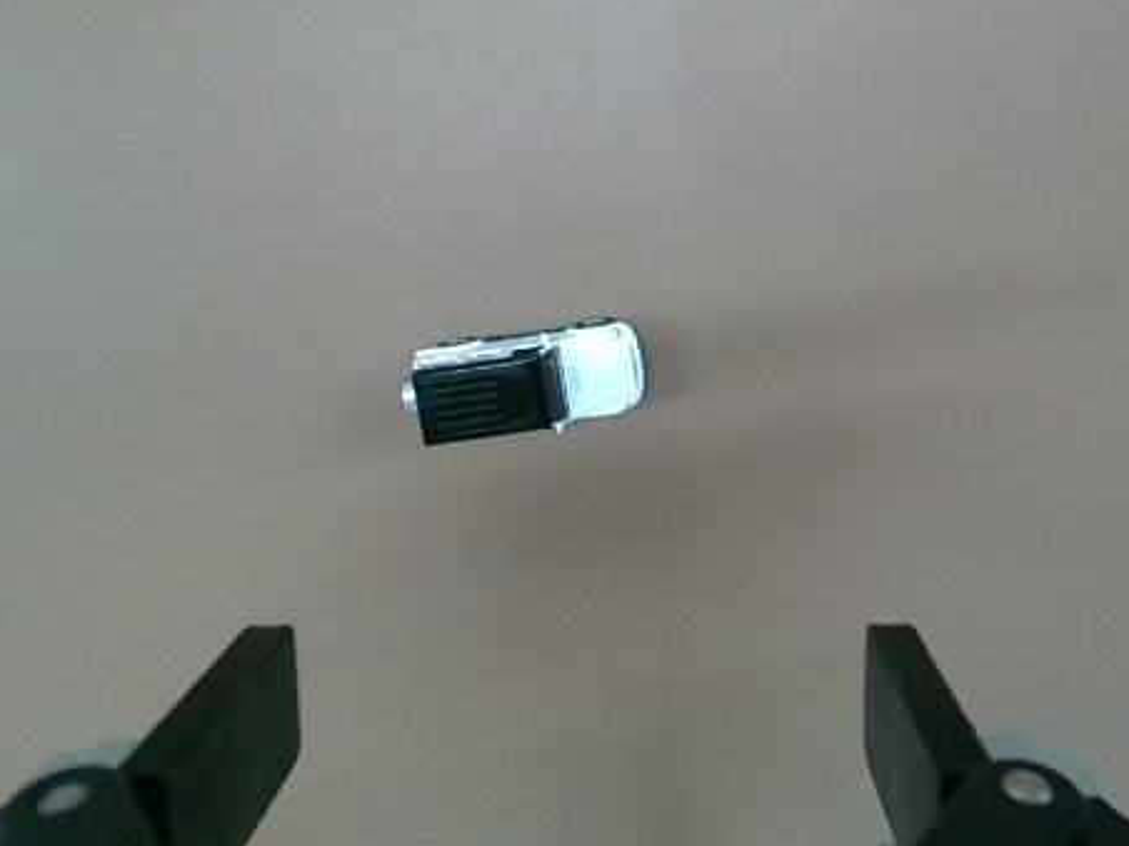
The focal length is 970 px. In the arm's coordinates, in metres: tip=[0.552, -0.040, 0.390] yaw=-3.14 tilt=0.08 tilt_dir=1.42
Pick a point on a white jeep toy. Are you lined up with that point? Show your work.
White jeep toy: pixel (528, 383)
Spot straight below the gripper: (635, 275)
Gap right in the picture: about -0.057 m
Gap up in the picture: about -0.049 m
Picture right, in the arm's axes = (cos(yaw), sin(yaw)) = (cos(-3.14), sin(-3.14)) = (-1.000, -0.002)
Picture up, in the arm's axes = (-sin(yaw), cos(yaw)) = (0.002, -1.000)
Move = gap right * picture right + gap up * picture up = -0.057 * (-1.000, -0.002) + (-0.049) * (0.002, -1.000) = (0.057, 0.049) m
Target = tip + move = (0.552, -0.040) + (0.057, 0.049) = (0.609, 0.009) m
Distance to move = sqrt(0.057^2 + 0.049^2) = 0.075 m
Lined up (within 0.02 m)? 0.075 >= 0.02, so no
